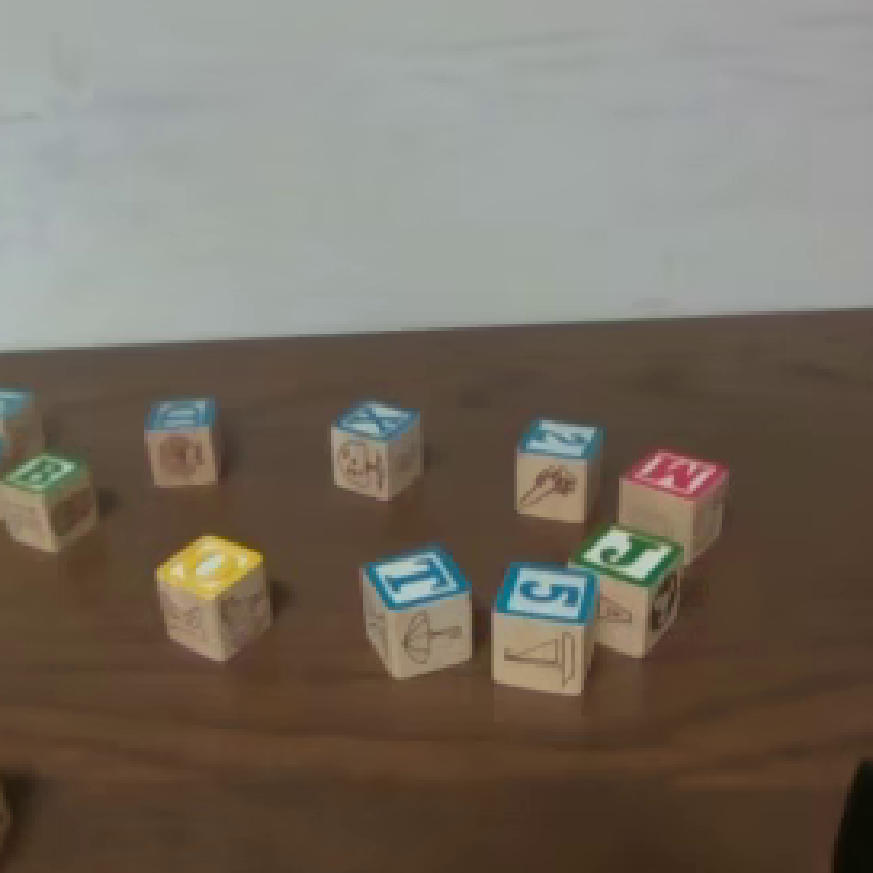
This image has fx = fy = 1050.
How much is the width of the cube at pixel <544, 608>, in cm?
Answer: 3.1
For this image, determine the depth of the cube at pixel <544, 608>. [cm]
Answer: 33.7
